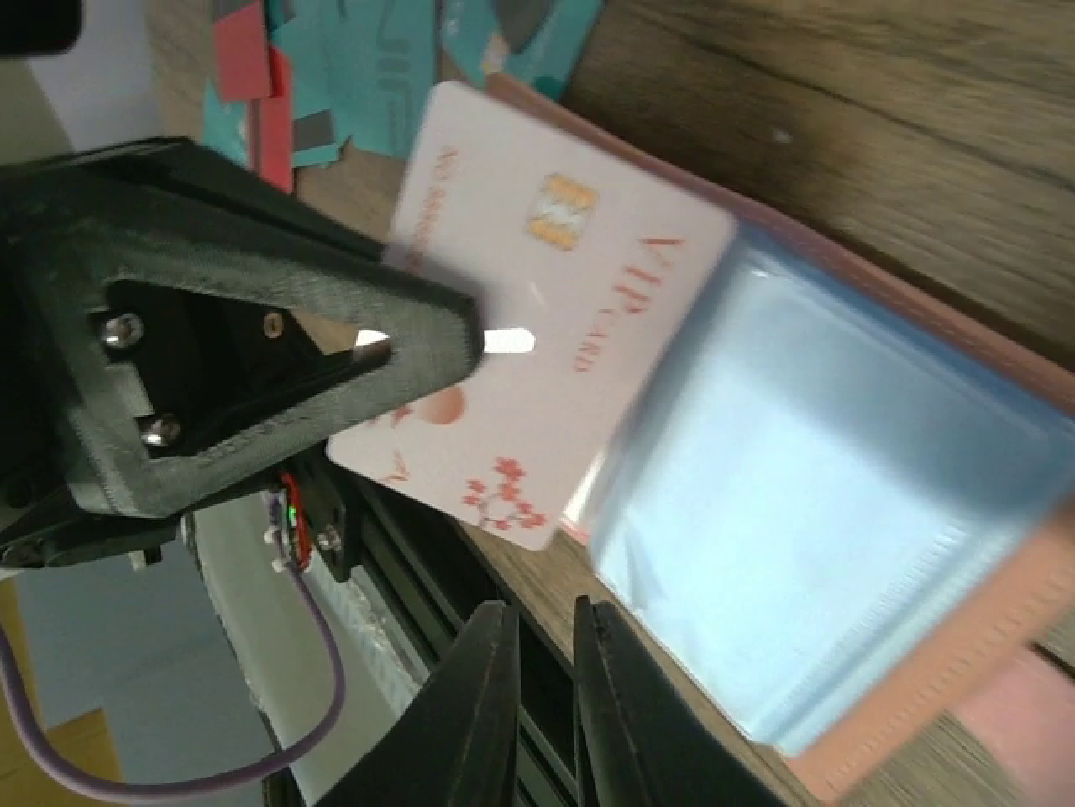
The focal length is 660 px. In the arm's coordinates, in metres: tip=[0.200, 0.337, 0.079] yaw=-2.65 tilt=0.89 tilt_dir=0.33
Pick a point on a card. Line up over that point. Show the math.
Card: at (576, 247)
Going straight down, the gripper lands at: (769, 521)
Error right in the image ≈ -0.024 m
Error up in the image ≈ 0.053 m
Image right, in the arm's axes = (cos(yaw), sin(yaw)) = (cos(-2.65), sin(-2.65)) = (-0.882, -0.472)
Image up, in the arm's axes = (-sin(yaw), cos(yaw)) = (0.472, -0.882)
Move = error right × image right + error up × image up = -0.024 × (-0.882, -0.472) + 0.053 × (0.472, -0.882) = (0.046, -0.035) m
Target = tip + move = (0.200, 0.337) + (0.046, -0.035) = (0.246, 0.302) m
Distance to move = √(0.046² + (-0.035)²) = 0.058 m
Lined up to begin with (within 0.02 m)? 0.058 ≥ 0.02, so no
